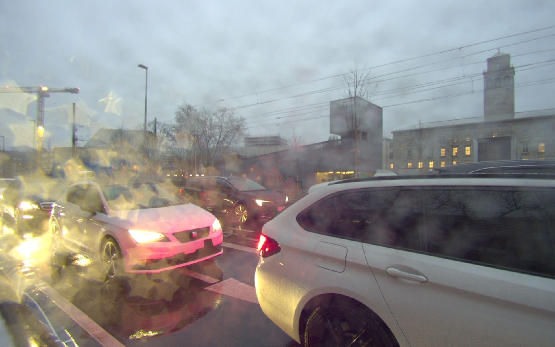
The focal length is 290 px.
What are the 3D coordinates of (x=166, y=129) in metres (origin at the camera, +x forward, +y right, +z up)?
(72.43, -26.88, 10.59)

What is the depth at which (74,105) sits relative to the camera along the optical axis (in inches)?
1330

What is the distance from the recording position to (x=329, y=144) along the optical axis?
1778 inches

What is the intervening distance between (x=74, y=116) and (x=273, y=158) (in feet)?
101

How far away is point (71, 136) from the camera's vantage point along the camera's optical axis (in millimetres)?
33348

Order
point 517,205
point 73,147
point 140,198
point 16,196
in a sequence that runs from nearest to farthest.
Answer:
point 517,205, point 140,198, point 16,196, point 73,147

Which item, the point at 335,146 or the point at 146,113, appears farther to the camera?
the point at 335,146

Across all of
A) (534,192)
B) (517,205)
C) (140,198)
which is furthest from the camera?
(140,198)

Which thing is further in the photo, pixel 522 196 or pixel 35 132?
pixel 35 132

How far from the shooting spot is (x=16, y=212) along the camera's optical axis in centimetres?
882

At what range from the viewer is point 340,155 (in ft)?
144

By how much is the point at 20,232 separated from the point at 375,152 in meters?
45.8

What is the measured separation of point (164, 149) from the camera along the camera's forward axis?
63135mm

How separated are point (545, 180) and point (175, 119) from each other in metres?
68.2

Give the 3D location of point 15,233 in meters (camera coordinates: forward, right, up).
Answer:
(8.85, -7.91, -1.83)

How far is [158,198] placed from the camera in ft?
20.8

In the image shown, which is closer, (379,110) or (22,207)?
(22,207)

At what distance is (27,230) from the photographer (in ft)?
28.3

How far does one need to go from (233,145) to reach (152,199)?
239 feet

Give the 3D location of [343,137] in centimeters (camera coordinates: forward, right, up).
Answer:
(4762, 1156, 559)

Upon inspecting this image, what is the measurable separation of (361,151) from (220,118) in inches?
1839

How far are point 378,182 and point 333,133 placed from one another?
44.2 metres

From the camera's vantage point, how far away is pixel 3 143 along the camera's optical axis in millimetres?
51218
